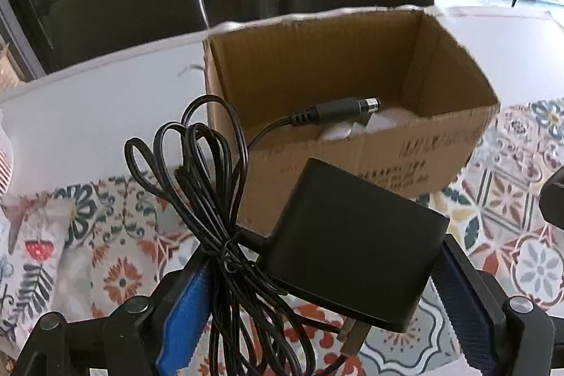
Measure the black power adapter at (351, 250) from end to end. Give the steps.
Physical size ≈ 4.1 cm
Endpoints: (326, 308), (380, 187)
Size in pixels = √((380 − 326)² + (308 − 187)²) = 133 px
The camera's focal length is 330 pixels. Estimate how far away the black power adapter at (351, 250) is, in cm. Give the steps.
Depth = focal length × physical size / size in pixels = 330 × 4.1 / 133 = 10.2 cm
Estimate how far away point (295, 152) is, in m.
0.226
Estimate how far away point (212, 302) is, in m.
0.100
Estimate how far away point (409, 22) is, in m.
0.338
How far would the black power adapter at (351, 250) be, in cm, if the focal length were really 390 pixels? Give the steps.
Depth = focal length × physical size / size in pixels = 390 × 4.1 / 133 = 12.0 cm
